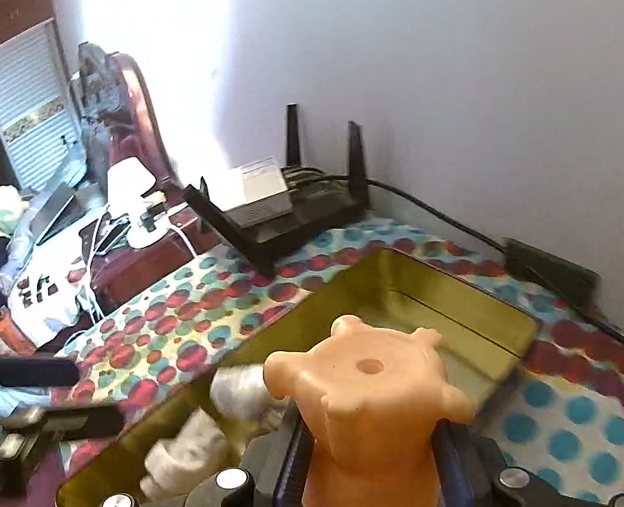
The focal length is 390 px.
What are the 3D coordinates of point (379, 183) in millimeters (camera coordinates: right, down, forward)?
(79, -85, 464)

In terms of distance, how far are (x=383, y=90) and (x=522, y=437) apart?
35.6 cm

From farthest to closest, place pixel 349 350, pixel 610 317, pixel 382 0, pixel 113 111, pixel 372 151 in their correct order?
pixel 113 111, pixel 372 151, pixel 382 0, pixel 610 317, pixel 349 350

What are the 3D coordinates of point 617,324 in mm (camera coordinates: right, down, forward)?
(273, 57, 271)

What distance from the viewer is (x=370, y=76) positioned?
1.307 ft

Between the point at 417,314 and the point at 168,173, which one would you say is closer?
the point at 417,314

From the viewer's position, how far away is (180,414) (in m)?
0.253

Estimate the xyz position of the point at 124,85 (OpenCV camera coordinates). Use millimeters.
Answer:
(-610, -547, 1079)

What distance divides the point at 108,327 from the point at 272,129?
0.387 m

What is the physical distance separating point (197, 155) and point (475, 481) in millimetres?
1035

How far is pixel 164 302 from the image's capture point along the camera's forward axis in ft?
1.413

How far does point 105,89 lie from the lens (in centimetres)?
153.6

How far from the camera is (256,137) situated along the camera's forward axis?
0.676 m

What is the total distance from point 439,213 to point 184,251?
803 millimetres

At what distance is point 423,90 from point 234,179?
260mm

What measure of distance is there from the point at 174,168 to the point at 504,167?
114.4 centimetres

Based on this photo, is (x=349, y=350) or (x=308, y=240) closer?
(x=349, y=350)

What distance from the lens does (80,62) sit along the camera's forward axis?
1.800 m

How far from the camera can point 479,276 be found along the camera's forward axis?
0.347 m

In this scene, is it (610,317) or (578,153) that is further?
(610,317)

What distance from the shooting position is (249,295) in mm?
405

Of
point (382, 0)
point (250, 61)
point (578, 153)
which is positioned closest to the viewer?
point (578, 153)

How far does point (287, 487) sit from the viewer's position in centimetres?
7.3
